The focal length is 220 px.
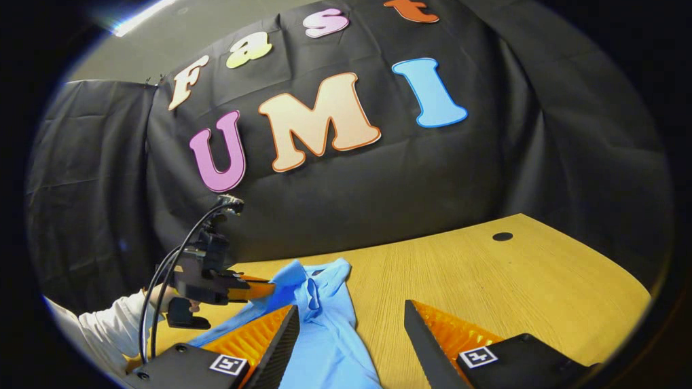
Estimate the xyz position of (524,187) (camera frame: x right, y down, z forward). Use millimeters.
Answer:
(585, -42, 538)

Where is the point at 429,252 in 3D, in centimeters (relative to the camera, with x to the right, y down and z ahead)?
(21.0, 16.1, 49.9)

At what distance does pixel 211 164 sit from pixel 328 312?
707 millimetres

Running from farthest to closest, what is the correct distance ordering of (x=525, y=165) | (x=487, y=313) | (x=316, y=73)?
(x=316, y=73)
(x=525, y=165)
(x=487, y=313)

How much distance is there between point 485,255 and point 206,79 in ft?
4.167

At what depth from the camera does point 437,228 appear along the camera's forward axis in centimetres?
61.5

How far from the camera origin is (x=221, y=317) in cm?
35.5

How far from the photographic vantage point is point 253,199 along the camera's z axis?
0.699 m

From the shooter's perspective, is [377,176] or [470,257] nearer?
[470,257]

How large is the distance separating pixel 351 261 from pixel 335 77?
655 millimetres

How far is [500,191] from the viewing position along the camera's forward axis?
0.558 meters

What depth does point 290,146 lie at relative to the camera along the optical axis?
0.658m

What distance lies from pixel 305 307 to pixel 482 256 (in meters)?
0.384

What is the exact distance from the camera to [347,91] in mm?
624

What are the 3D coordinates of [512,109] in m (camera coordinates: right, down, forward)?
(0.548, -0.341, 0.514)

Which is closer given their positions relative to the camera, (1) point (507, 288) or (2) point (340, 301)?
(1) point (507, 288)

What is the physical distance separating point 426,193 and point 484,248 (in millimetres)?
249

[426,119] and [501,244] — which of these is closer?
[501,244]

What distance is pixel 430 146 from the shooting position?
22.91 inches

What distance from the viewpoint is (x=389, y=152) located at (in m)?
0.610

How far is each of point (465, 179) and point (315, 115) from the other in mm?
507

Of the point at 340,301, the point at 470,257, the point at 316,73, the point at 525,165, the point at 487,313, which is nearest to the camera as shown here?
the point at 487,313

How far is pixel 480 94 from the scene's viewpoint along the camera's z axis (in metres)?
0.532
